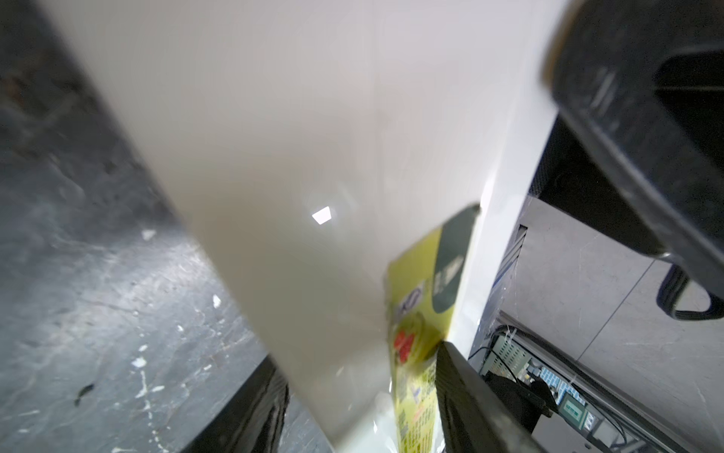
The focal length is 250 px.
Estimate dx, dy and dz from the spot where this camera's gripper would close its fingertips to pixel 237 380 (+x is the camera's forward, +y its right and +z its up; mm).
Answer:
(55, -74, -41)

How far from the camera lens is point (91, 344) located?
9.4 cm

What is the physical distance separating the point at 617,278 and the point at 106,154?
2.152 feet

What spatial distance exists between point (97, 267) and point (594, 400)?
81.0 cm

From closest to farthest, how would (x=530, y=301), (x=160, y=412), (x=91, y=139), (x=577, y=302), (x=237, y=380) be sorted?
(x=91, y=139)
(x=160, y=412)
(x=237, y=380)
(x=577, y=302)
(x=530, y=301)

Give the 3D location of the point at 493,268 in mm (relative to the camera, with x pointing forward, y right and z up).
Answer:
(107, 56, -20)

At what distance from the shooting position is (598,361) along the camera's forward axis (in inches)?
20.81

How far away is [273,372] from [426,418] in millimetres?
69

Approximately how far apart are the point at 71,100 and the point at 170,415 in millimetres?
140

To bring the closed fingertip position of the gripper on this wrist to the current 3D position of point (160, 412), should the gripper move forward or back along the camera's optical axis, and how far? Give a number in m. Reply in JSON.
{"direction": "forward", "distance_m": 0.030}

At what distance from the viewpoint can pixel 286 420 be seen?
7.97 inches

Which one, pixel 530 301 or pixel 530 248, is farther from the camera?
pixel 530 301

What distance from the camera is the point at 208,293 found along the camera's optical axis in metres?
0.12

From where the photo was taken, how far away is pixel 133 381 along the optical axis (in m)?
0.11

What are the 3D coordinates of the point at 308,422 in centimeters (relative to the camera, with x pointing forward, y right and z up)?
(22.8, -4.7, -17.4)

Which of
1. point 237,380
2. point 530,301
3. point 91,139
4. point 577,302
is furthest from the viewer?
point 530,301

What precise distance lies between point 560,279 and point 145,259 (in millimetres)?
664

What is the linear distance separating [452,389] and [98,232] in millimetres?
123

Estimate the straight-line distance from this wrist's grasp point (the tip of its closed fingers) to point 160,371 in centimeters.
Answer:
9.6

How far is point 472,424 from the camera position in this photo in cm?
6.5

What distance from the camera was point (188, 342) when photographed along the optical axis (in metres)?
0.12

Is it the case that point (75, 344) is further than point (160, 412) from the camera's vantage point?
No

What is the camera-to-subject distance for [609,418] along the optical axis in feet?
1.69

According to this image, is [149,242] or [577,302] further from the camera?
[577,302]

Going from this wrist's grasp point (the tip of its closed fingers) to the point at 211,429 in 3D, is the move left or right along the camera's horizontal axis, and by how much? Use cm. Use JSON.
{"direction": "left", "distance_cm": 3.5}

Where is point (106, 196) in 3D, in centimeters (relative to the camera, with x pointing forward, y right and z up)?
(8.1, -8.1, 0.6)

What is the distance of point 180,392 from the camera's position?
12.8 cm
